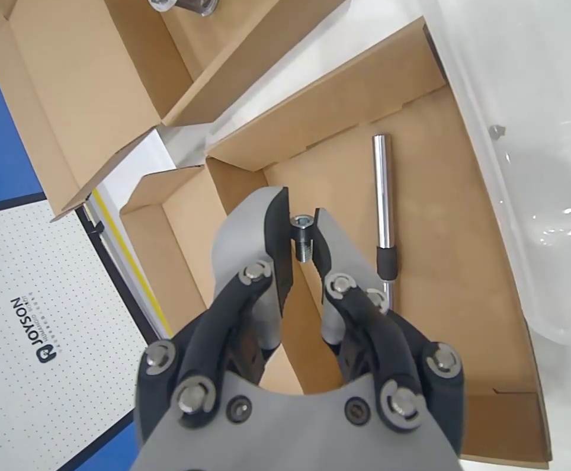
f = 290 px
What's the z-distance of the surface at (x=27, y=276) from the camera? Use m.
1.538 metres.

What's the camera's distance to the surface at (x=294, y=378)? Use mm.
306 millimetres.

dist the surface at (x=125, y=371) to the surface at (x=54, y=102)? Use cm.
173.9 centimetres.

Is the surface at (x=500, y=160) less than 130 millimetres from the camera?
No.

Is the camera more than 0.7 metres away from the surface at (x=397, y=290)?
No.

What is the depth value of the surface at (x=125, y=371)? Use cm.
167.3 centimetres.

